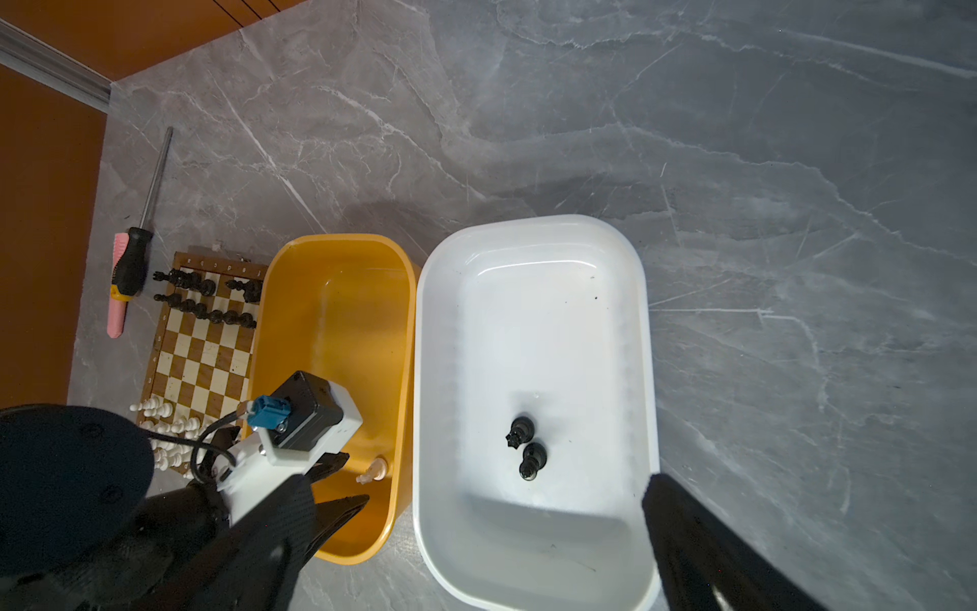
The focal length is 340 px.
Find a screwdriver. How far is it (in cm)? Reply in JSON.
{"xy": [130, 268], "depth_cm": 47.5}
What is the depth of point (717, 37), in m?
0.283
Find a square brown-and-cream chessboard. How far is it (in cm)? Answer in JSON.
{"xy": [198, 367], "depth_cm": 41.0}
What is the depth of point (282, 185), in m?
0.425
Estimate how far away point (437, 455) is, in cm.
27.7
